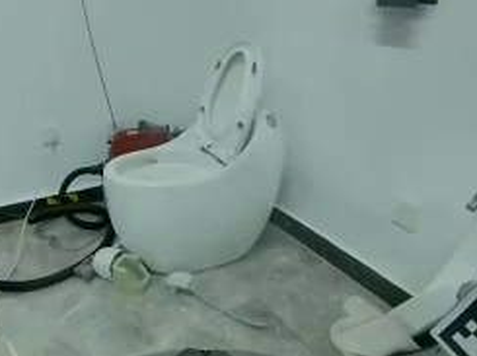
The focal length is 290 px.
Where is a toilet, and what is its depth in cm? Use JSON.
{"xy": [189, 203], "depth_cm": 93.5}
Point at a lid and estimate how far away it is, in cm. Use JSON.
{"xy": [219, 117], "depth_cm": 113.3}
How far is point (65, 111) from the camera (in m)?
1.395
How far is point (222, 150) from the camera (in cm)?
104.7
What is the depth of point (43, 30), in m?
1.184
